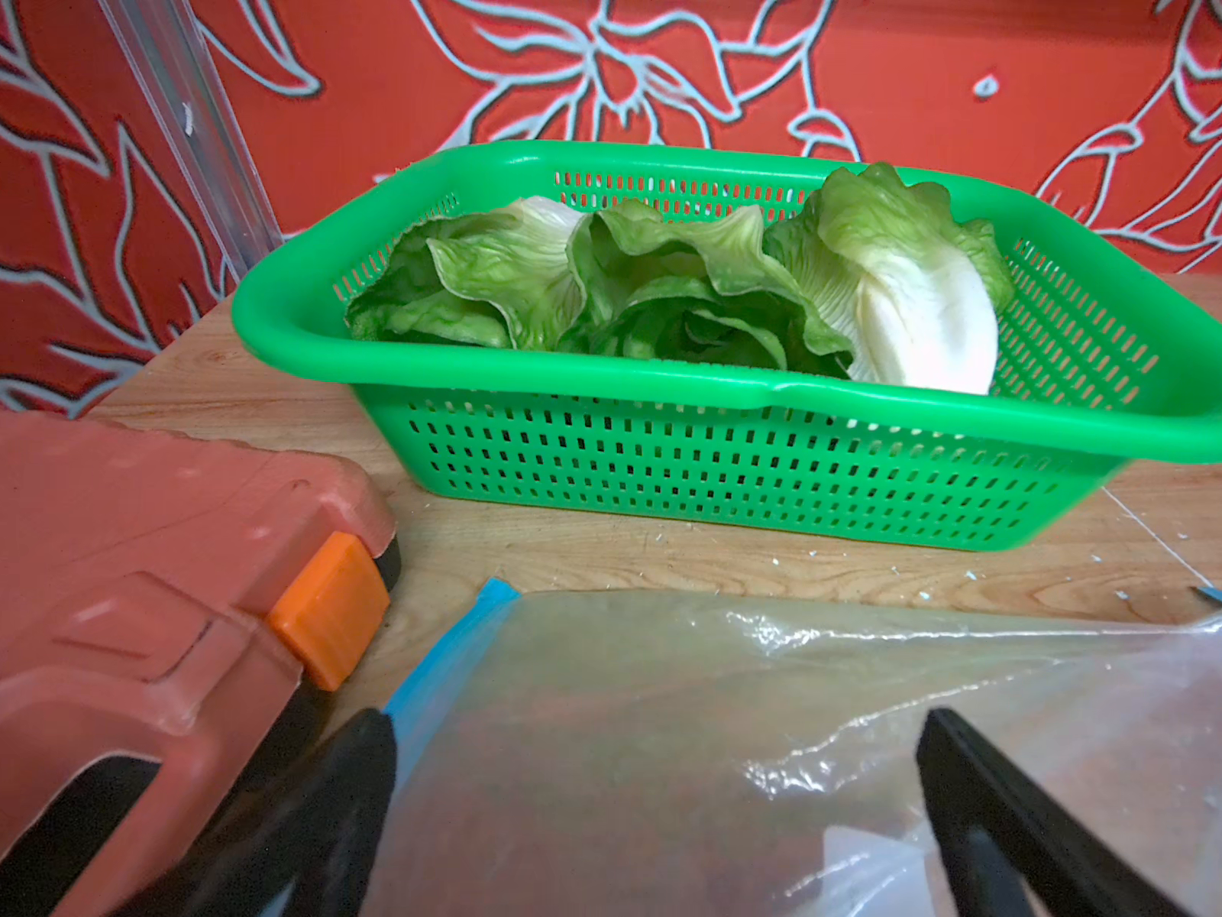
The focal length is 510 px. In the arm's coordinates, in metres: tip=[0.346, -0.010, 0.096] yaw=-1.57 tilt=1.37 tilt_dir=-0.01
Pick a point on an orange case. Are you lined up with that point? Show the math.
Orange case: pixel (80, 557)
Where the gripper would land if lowered straight down: (655, 873)
Offset right in the image ≈ -0.168 m
Offset up in the image ≈ 0.053 m
Image right, in the arm's axes = (cos(yaw), sin(yaw)) = (cos(-1.57), sin(-1.57)) = (0.001, -1.000)
Image up, in the arm's axes = (-sin(yaw), cos(yaw)) = (1.000, 0.001)
Move = offset right · image right + offset up · image up = -0.168 · (0.001, -1.000) + 0.053 · (1.000, 0.001) = (0.053, 0.168) m
New position = tip + move = (0.346, -0.010) + (0.053, 0.168) = (0.399, 0.158) m
Length of the move = √(0.053² + 0.168²) = 0.176 m
Lined up (within 0.02 m)? 0.176 ≥ 0.02, so no
